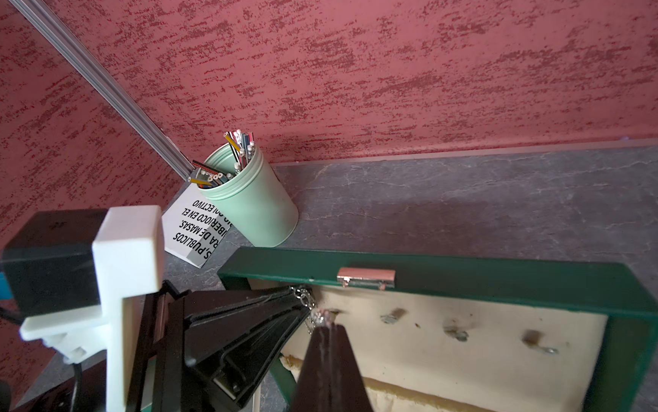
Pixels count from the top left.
| the spot at (585,97) camera depth (cm) | 36.1 |
| dist the spot at (172,175) to the hooks at (455,333) (cm) | 81.5 |
| farther from camera (the hooks at (455,333) vs the spot at (299,353)) | spot at (299,353) |
| the spot at (185,393) ↔ the spot at (202,301) distance (cm) | 4.9 |
| measured depth of the spot at (172,175) (cm) | 74.9 |
| the spot at (202,301) z distance from camera (cm) | 16.6 |
| the spot at (185,393) camera distance (cm) | 12.7 |
| the spot at (44,66) camera depth (cm) | 49.7 |
